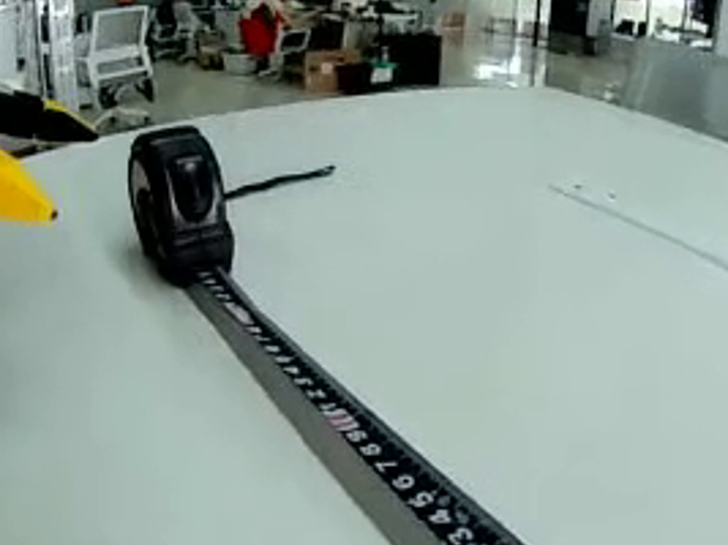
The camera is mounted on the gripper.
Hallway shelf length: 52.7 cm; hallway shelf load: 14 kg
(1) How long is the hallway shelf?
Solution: The hallway shelf is 52.7 cm long.
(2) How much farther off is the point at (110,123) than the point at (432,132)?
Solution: 317.3 cm
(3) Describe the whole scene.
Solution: A black tape measure stands on a pale, smooth table with its dark blade pulled out toward the camera. A black strap trails from its side, and yellow and black pointed parts show at the left edge. Behind the table is an office-like room with chairs, boxes and a shiny floor.
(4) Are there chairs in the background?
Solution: Yes, there are chairs in the background.
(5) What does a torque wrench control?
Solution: A torque wrench controls how much twisting force is applied to a fastener.
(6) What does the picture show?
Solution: It shows a tape measure on a pale table with its blade extended, in a cluttered office-like room.
